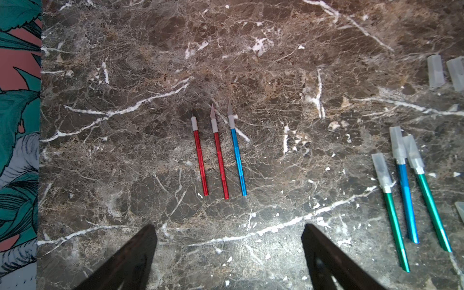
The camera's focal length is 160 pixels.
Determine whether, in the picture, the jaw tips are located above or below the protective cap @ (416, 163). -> The jaw tips appear below the protective cap @ (416, 163) in the picture.
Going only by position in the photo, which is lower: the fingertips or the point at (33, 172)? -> The fingertips are lower in the photo.
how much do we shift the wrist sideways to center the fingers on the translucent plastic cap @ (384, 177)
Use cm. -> My estimate is 20.8cm right.
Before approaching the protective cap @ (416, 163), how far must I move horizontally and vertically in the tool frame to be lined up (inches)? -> Move 9.8in right and 1.3in down.
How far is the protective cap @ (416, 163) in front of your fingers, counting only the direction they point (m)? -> 0.115m in the pointing direction.
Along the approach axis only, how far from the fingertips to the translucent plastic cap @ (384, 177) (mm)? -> 109mm ahead.
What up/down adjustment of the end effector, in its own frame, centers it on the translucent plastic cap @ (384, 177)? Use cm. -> Shift 5.0cm down.
